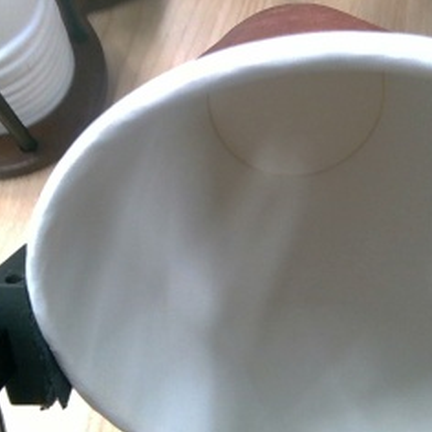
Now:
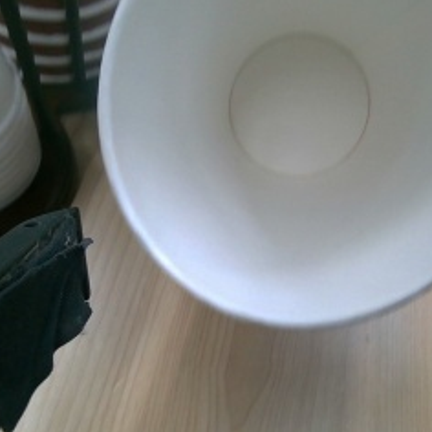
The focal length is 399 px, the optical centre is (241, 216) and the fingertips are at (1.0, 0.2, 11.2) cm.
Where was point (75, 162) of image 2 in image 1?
[108, 66]
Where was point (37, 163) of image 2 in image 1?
[71, 67]
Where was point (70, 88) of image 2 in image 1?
out of view
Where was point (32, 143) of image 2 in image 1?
[63, 44]
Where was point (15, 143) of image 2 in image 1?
[48, 43]
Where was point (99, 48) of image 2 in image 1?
out of view
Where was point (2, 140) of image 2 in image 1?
[36, 38]
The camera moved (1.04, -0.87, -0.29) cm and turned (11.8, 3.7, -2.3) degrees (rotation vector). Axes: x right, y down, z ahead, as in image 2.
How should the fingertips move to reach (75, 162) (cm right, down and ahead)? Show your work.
Same point in image 1: (108, 66)
Lens distortion: small
With the camera's turn undone = (108, 66) rotated by (-11.8, -3.7, 2.3) degrees = (91, 146)
Parallax in x = 91 - 75 = 16 px
Pixels from centre = 91 - 241 = -150 px
Depth = (focal length · move right - pixels from centre · move ahead) / parallax = (399 · 1.04 - (-150) · (-0.29)) / 16 = (414.96 - 43.5) / 16 = 371.46 / 16 = 23.2 cm
Right of the camera = (x - centre x) · depth / focal length = (75 - 241) · 23.2 / 399 = -9.7 cm
Down from the camera = (y - centre y) · depth / focal length = (162 - 216) · 23.2 / 399 = -3.1 cm
Offset = (right, down, depth) - fingertips = (-9.7, -3.1, 23.2) - (1.0, 0.2, 11.2) = (-10.7, -3.3, 12.0) cm
If I closed now, would that point be between the fingertips? no
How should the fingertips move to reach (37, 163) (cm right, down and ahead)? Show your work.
Same point in image 1: (71, 67)
Lens distortion: small
With the camera's turn undone = (71, 67) rotated by (-11.8, -3.7, 2.3) degrees = (54, 145)
Parallax in y = 145 - 163 = -18 px
Pixels from centre = 145 - 216 = -71 px
Depth = (focal length · move down - pixels from centre · move ahead) / parallax = (399 · (-0.87) - (-71) · (-0.29)) / (-18) = (-347.13 - 20.59) / (-18) = -367.72 / (-18) = 20.4 cm
Right of the camera = (x - centre x) · depth / focal length = (37 - 241) · 20.4 / 399 = -10.4 cm
Down from the camera = (y - centre y) · depth / focal length = (163 - 216) · 20.4 / 399 = -2.7 cm
Offset = (right, down, depth) - fingertips = (-10.4, -2.7, 20.4) - (1.0, 0.2, 11.2) = (-11.4, -2.9, 9.2) cm
If I closed now, would that point be between the fingertips? no
